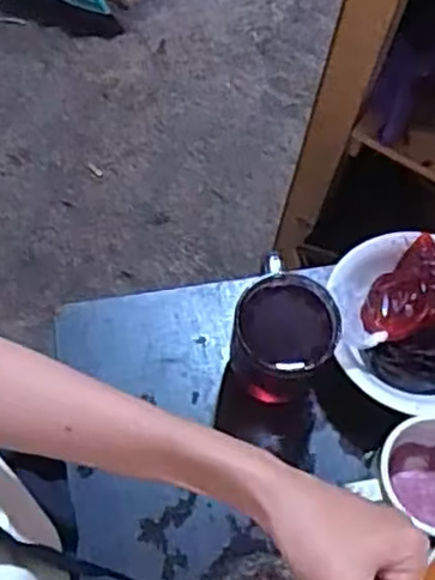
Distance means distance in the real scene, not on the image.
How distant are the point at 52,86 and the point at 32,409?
129.3 cm

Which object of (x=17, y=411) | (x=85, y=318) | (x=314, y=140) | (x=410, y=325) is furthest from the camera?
(x=314, y=140)

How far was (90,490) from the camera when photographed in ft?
2.076

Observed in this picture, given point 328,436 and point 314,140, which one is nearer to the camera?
point 328,436

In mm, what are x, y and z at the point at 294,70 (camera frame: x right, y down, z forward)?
(162, -467, 1585)

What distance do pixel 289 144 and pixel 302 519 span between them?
1.189 meters

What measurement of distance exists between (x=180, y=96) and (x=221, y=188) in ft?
0.776

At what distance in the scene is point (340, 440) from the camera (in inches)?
25.88

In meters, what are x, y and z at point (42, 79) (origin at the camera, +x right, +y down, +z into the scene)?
(-0.379, -0.457, 1.573)

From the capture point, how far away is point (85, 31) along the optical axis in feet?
5.277

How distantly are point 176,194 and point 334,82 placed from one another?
76.7 cm

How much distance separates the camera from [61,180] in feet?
4.854

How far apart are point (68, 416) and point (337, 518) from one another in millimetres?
145

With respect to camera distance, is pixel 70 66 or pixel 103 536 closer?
pixel 103 536

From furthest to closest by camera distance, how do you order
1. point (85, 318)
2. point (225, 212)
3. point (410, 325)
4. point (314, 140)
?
point (225, 212), point (314, 140), point (85, 318), point (410, 325)

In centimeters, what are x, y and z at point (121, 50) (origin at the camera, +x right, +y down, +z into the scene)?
(-20.8, -52.2, 159.0)

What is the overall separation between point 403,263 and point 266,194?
2.687 feet

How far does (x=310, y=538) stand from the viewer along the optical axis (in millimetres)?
389

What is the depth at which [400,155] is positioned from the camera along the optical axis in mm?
782

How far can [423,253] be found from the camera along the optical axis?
0.662 m

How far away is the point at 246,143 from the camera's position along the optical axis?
1.515 metres

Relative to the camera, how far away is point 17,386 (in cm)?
40.7

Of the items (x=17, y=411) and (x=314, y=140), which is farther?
(x=314, y=140)
